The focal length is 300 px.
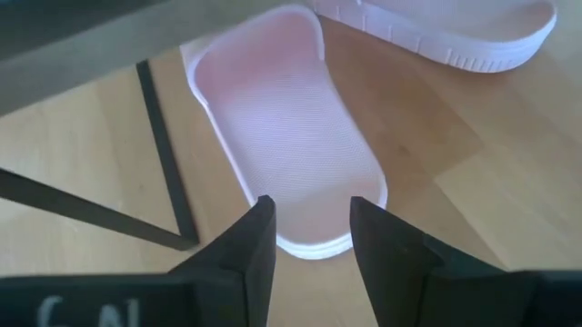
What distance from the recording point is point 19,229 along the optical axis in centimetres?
20.8

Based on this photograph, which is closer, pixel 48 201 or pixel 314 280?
pixel 48 201

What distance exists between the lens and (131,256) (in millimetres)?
191

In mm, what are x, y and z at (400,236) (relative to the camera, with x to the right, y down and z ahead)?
(27, 19, 74)

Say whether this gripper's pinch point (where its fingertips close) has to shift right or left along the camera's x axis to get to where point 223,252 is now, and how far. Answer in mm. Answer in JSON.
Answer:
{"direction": "left", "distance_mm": 25}

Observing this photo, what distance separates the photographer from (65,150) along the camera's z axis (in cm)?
23.5

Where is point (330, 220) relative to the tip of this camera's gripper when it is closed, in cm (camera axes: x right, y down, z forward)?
(1.2, 1.6, 6.3)

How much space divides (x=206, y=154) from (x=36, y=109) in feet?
0.57

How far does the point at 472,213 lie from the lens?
179 mm

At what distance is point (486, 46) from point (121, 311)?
24.9 centimetres

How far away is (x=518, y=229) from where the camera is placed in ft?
0.56

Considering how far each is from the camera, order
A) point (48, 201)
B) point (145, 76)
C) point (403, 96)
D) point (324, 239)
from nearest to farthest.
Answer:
point (48, 201), point (324, 239), point (403, 96), point (145, 76)

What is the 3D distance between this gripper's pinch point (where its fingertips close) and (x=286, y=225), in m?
0.07

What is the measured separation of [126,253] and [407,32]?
10.19 inches

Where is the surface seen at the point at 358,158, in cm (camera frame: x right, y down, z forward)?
(4.3, -0.2, 18.9)

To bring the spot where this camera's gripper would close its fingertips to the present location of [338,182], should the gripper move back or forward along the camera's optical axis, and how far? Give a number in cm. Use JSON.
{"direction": "forward", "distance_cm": 7.4}

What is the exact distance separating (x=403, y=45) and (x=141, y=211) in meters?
0.24

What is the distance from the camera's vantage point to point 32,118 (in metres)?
0.26

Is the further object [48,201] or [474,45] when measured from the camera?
[474,45]

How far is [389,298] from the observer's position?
7.7cm

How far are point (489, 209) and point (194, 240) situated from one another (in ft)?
0.60

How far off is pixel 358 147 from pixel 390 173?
0.093 ft

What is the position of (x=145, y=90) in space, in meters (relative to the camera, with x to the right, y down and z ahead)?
(-0.126, -0.062, 0.255)

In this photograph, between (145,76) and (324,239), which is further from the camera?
(145,76)

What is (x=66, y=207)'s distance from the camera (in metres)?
0.10

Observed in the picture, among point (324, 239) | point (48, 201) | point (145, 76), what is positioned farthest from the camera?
point (145, 76)

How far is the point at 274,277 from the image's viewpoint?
175 mm
